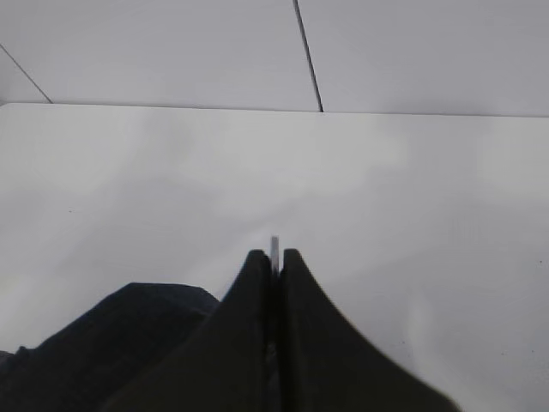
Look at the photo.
The surface at (32,227) vs the surface at (436,185), which is nearer the lens? Answer in a sentence.
That would be the surface at (436,185).
How much distance lies between the surface at (307,55) and the surface at (515,336), point to point? Tell me briefly.
12.0 inches
The surface at (515,336) or the surface at (331,212), farther from camera? Answer in a sentence.
The farther one is the surface at (331,212).
Estimate depth: the surface at (12,47). Tell me briefly.
Approximately 23.1 inches.
Please verify whether the lens is less than 9 inches from the surface at (307,55).
no
In this photo, does the surface at (395,233) lie less than 8 inches from the point the shot was taken from?
no
